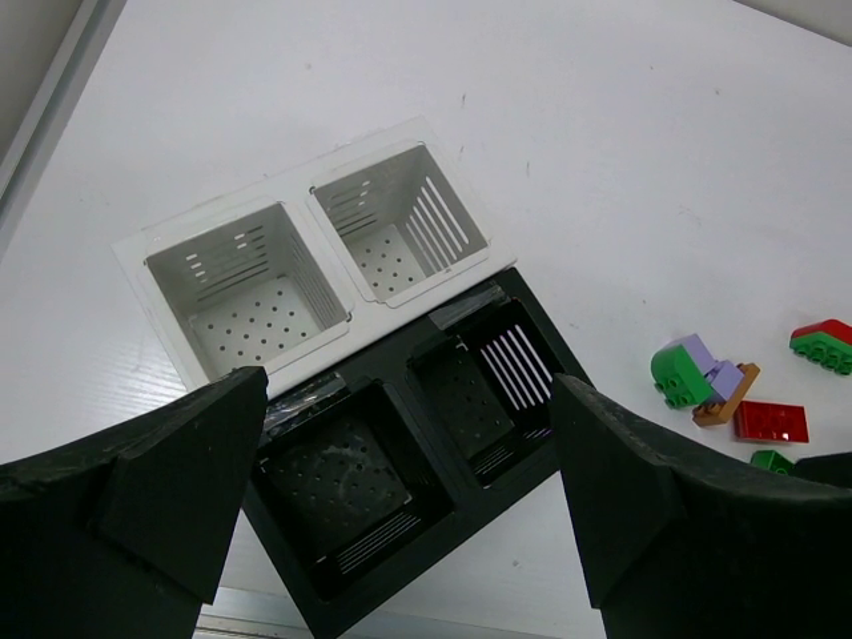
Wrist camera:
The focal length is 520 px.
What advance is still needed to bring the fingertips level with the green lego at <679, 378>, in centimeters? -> Approx. 15.6 cm.
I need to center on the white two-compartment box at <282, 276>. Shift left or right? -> Left.
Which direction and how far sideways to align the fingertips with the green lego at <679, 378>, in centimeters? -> Right: 21.2 cm.
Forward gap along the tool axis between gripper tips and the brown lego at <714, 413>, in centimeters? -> Approx. 13.5 cm.
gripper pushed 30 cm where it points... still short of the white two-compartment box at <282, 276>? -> No.
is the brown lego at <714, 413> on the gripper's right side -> Yes.
